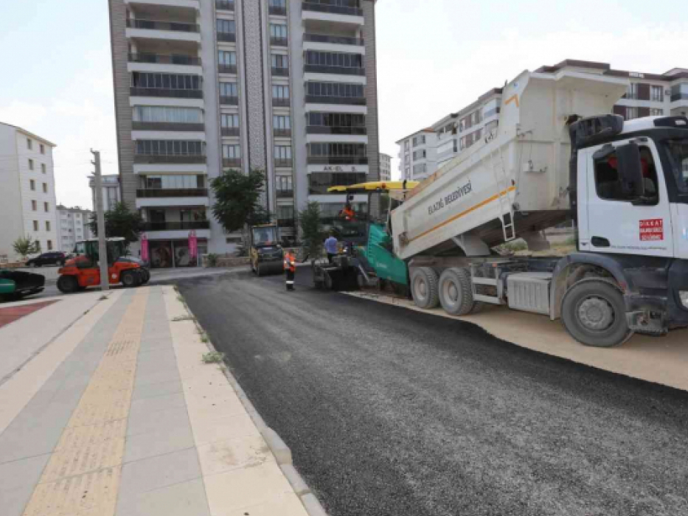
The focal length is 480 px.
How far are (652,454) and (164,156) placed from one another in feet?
153

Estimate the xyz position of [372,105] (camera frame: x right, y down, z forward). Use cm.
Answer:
(307, -1592, 4945)

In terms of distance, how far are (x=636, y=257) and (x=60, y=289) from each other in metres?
21.8

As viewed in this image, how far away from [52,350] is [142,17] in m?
47.5

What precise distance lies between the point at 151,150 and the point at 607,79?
144 feet

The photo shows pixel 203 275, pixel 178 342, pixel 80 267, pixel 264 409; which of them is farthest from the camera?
pixel 203 275

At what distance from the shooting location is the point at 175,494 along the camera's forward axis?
3.25 m

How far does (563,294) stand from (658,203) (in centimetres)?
198

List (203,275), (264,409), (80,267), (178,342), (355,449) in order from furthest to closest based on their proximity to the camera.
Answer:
(203,275) → (80,267) → (178,342) → (264,409) → (355,449)

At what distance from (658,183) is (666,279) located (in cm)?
120

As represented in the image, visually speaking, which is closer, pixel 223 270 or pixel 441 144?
pixel 223 270

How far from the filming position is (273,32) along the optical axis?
4810 centimetres

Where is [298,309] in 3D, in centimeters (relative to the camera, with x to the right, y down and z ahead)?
(-108, 126, 1159)

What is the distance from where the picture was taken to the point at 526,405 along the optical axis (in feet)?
15.1

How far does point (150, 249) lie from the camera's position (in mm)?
46112

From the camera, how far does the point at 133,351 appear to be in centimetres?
779

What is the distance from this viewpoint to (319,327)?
29.9ft

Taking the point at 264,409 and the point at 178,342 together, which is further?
the point at 178,342

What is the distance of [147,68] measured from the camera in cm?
4431

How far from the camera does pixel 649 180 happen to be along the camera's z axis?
574 centimetres

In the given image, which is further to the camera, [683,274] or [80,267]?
[80,267]

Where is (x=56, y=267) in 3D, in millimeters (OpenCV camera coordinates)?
(-20392, 721, 35398)

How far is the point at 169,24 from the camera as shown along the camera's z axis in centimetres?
4586
